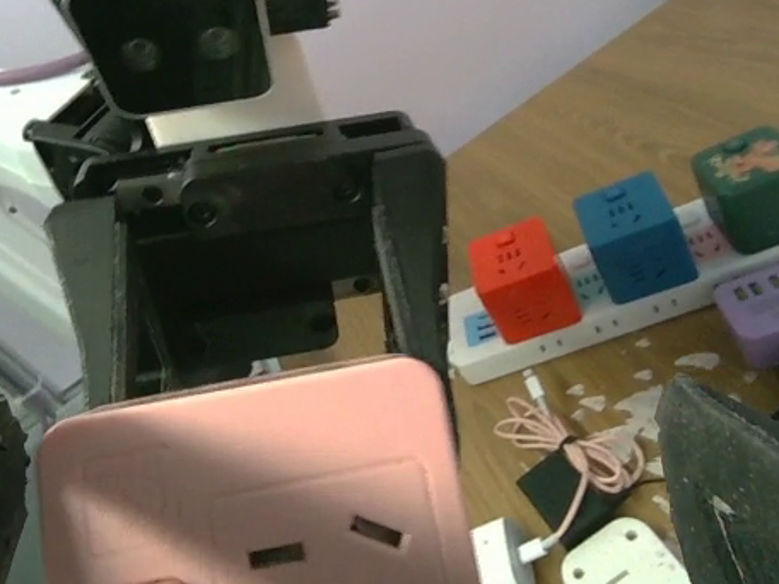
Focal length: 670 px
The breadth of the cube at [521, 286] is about 0.06 metres.
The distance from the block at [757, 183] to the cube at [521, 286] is 0.16 metres.
